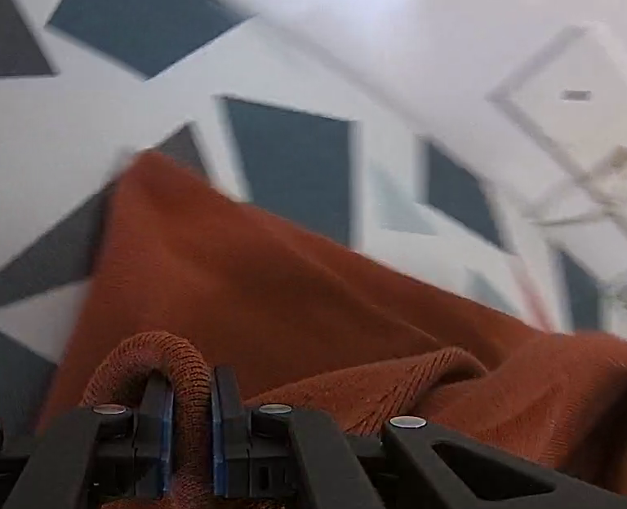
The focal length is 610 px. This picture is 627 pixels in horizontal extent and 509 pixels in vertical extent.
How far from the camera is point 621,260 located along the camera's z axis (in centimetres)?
57.8

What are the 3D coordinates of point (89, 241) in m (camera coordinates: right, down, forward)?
(-0.090, -0.005, 0.234)

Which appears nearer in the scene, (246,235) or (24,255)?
(24,255)

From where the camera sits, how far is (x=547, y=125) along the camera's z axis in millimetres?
454

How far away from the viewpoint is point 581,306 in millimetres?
527

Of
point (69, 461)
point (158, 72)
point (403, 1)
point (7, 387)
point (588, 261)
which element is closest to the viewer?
point (69, 461)

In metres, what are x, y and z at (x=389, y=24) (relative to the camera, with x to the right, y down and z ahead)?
(0.056, -0.156, 0.398)

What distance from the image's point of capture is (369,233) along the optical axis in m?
0.357

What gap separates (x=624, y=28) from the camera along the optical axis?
1.251ft

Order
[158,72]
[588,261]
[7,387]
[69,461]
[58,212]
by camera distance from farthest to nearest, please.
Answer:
[588,261] > [158,72] > [58,212] > [7,387] > [69,461]

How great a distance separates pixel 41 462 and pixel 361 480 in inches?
1.79

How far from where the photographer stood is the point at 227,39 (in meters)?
0.354

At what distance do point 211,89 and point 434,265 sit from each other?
0.178 meters

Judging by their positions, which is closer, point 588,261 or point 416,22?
point 416,22

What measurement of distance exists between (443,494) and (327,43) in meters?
0.379

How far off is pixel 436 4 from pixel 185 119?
19.9cm

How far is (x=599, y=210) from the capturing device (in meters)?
0.525

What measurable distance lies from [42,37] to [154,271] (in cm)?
13.6

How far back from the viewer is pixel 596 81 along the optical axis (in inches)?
16.40

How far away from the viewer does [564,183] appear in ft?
1.650

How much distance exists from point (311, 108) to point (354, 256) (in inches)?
4.81

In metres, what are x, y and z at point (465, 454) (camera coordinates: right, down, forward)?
(0.025, 0.032, 0.092)

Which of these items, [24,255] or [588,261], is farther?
[588,261]
